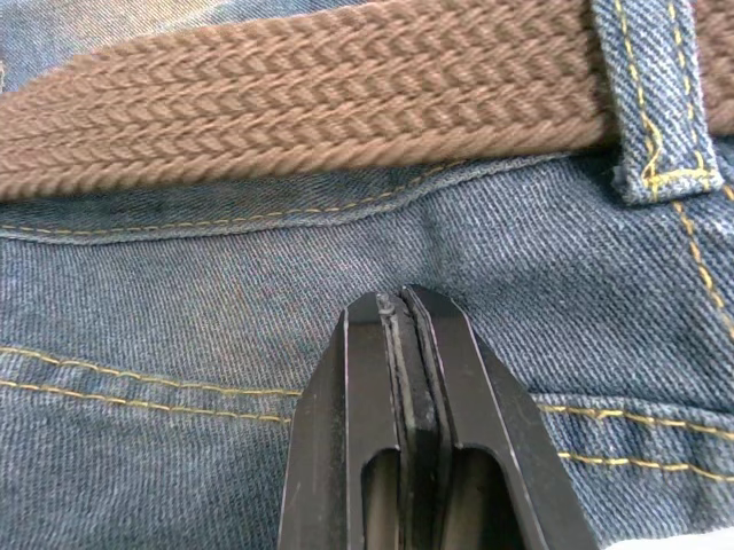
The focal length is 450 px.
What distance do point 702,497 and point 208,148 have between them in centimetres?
10.9

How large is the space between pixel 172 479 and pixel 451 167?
83 mm

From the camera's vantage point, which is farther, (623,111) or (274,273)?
(274,273)

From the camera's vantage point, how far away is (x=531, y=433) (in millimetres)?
60

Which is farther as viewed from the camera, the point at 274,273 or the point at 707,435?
the point at 274,273

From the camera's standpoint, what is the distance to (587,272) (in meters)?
0.083

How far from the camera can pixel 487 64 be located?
0.083 metres

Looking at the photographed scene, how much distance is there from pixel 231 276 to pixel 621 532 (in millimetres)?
90

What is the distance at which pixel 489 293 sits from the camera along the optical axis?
8.8cm

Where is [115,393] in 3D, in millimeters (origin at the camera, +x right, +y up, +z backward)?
(-53, -27, -94)

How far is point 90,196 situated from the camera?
0.106 m

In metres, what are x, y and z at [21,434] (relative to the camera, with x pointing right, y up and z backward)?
(-0.071, -0.034, -0.091)

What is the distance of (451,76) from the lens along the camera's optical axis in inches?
3.22

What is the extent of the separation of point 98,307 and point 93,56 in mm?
57

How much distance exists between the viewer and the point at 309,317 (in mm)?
100

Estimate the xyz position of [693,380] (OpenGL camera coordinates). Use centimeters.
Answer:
(5.7, -2.0, -7.8)

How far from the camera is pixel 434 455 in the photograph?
61mm

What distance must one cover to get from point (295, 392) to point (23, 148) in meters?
0.081

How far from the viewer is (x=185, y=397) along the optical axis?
3.72 inches

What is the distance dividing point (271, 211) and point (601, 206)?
0.069 metres
